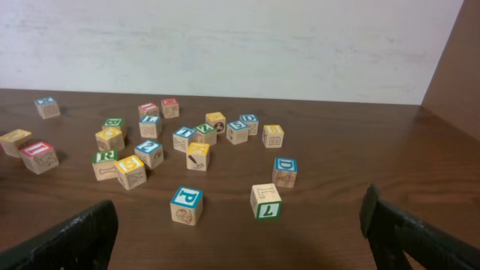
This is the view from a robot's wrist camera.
[request] In image coordinates where x increases rightward, what sign, negative or positive, does the horizontal displacement from the green-lettered cube at (265, 199) to the yellow-faced cube at (130, 166) have?
[reply] negative
[request] Reading the image from left to right, which do you come to first, the green-lettered cube at (265, 199) or the yellow-faced cube at (130, 166)?
[reply] the yellow-faced cube
